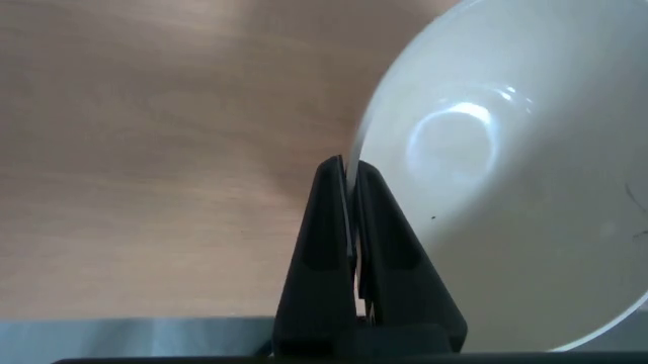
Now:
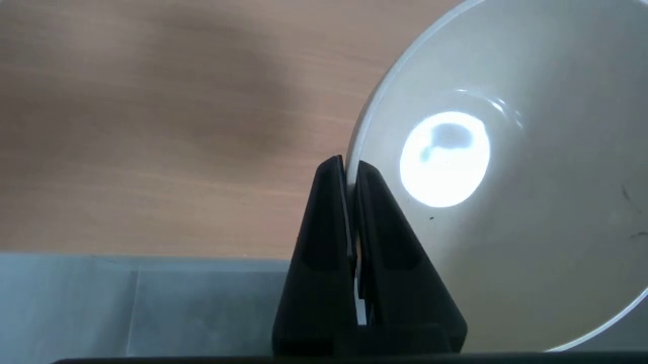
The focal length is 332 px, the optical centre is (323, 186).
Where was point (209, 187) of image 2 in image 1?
[173, 191]
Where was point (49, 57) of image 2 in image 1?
out of view
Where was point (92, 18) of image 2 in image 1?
out of view
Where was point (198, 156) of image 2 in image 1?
[154, 135]
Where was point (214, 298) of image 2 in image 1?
hidden
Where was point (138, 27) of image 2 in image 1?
out of view
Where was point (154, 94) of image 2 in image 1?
[64, 19]
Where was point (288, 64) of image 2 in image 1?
out of view
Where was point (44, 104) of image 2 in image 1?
out of view
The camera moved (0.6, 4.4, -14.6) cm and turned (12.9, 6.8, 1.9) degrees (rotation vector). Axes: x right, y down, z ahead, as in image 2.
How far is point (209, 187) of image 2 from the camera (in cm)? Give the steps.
In image 1: (173, 191)
Lens distortion: small
Without the rotation = (173, 191) rotated by (-12.9, -6.8, -1.9) degrees = (118, 277)
Parallax in x = 118 - 209 = -91 px
Pixels from centre = 118 - 323 = -205 px
Depth = (focal length × move right - pixels from centre × move ahead) / parallax = (332 × 0.6 - (-205) × (-14.6)) / (-91) = (199.2 - 2993) / (-91) = -2793.8 / (-91) = 30.7 cm
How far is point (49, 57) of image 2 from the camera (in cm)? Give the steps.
In image 1: out of view, so can't triangulate
Depth by eye ≈ 28.7 cm
